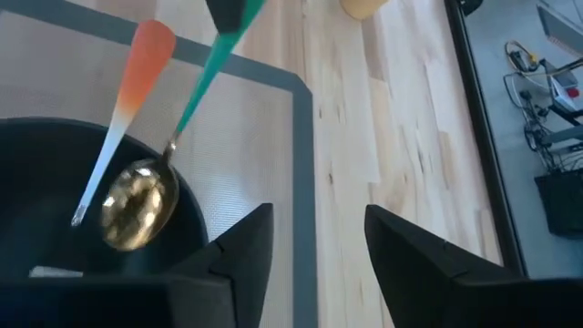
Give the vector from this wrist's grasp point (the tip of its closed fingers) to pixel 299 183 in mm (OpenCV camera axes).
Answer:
(-4, 0, 191)

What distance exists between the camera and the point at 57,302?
0.035 meters

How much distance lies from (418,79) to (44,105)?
45.4 cm

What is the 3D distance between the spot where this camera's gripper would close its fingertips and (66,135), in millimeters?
150

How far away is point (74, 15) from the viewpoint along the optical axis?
242 mm

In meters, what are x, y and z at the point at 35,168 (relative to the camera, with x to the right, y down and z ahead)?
(-0.148, 0.002, 0.169)

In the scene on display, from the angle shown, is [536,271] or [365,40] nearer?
[365,40]

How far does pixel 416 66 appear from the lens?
1.515 ft

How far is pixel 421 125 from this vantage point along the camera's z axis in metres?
0.424

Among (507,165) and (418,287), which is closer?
(418,287)

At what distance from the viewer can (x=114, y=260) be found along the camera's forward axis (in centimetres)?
20.0

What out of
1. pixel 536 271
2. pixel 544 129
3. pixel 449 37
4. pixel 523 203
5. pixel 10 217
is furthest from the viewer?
pixel 544 129

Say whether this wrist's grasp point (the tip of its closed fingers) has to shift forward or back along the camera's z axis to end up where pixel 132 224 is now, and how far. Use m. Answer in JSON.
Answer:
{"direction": "forward", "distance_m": 0.054}

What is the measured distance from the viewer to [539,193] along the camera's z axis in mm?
2422

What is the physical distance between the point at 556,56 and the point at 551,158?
1694 millimetres

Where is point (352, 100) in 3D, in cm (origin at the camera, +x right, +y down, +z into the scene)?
(7.6, -8.1, 37.0)

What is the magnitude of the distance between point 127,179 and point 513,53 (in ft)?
12.533

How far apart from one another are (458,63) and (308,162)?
0.399 meters

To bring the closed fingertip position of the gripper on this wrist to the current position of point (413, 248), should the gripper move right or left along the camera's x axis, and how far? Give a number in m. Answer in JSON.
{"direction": "right", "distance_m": 0.019}

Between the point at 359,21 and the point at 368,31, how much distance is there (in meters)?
0.019

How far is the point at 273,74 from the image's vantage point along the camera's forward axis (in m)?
0.323

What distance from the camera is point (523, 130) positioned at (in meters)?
2.609

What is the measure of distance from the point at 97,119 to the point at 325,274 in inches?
9.42

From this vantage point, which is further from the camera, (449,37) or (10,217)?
(449,37)

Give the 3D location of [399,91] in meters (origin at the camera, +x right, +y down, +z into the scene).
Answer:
(0.153, -0.106, 0.422)

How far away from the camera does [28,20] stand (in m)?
0.225

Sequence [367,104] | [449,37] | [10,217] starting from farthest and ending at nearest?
[449,37]
[367,104]
[10,217]
